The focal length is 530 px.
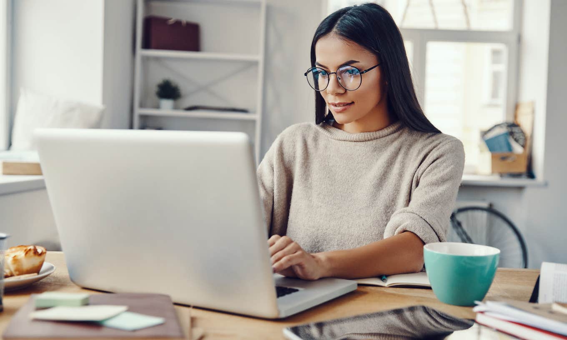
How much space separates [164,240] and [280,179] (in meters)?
0.72

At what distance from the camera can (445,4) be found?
3887mm

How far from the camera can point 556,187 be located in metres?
3.53

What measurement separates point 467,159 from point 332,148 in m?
2.80

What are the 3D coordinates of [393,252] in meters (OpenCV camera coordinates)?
(0.21, 0.16, 1.03)

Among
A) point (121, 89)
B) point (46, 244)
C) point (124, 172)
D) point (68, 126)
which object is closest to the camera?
point (124, 172)

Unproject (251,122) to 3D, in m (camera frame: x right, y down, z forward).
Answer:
(-0.23, -0.34, 3.77)

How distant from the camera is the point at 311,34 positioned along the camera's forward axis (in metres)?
3.70

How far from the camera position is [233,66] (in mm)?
3701

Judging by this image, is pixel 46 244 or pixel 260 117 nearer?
pixel 46 244

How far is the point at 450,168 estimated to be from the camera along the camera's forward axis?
1237 millimetres

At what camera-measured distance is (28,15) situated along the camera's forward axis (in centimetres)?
302

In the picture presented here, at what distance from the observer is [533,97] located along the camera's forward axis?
3623 millimetres

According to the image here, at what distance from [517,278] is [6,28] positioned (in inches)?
116

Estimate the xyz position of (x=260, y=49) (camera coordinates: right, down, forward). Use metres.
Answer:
(-0.16, -0.81, 3.59)

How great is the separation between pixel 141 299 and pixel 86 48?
2692 mm

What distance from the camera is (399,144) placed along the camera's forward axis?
1378mm

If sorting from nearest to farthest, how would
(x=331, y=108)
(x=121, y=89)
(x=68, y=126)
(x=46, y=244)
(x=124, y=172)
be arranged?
(x=124, y=172) → (x=331, y=108) → (x=46, y=244) → (x=68, y=126) → (x=121, y=89)

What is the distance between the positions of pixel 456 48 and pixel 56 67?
8.95ft

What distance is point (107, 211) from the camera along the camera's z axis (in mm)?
764

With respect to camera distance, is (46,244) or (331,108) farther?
(46,244)

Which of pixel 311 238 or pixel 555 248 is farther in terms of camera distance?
pixel 555 248

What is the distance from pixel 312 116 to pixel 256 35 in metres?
0.69
